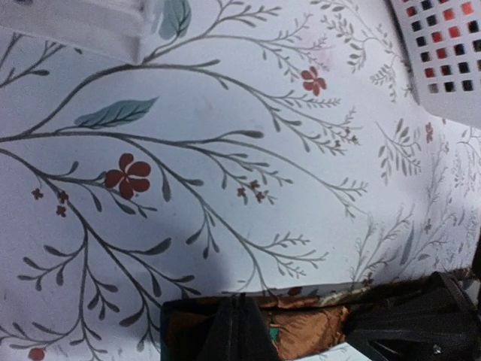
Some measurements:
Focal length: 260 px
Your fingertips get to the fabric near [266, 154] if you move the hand 1.1cm right, 5.1cm up and 3.6cm forward.
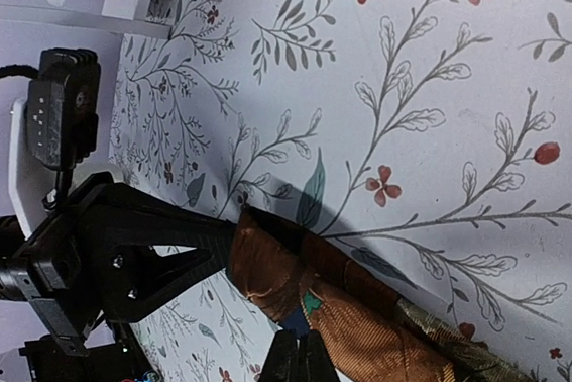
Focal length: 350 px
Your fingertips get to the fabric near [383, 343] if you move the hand 2.8cm right, 0.7cm down and 0.3cm forward.
